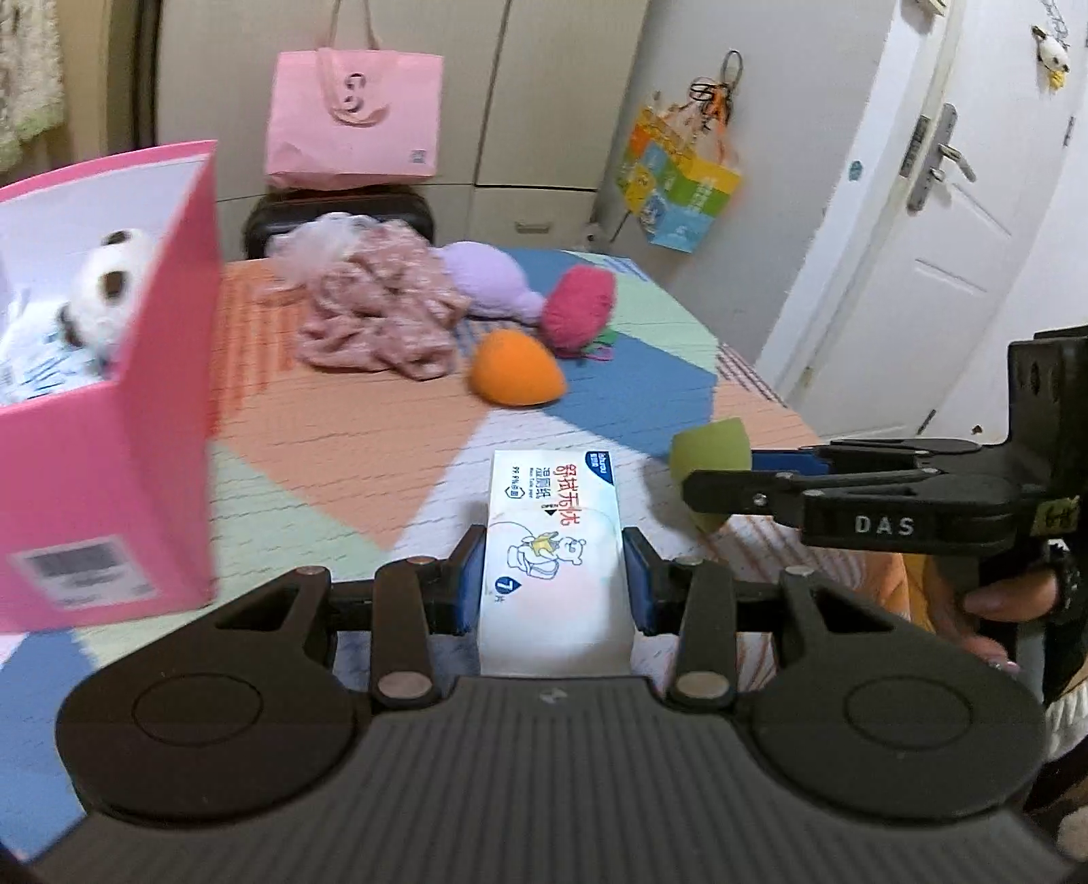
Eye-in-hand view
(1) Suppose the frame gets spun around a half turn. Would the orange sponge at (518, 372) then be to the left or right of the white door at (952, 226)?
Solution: right
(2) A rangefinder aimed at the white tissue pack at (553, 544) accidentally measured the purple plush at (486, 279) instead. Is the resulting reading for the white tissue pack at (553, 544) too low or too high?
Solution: too high
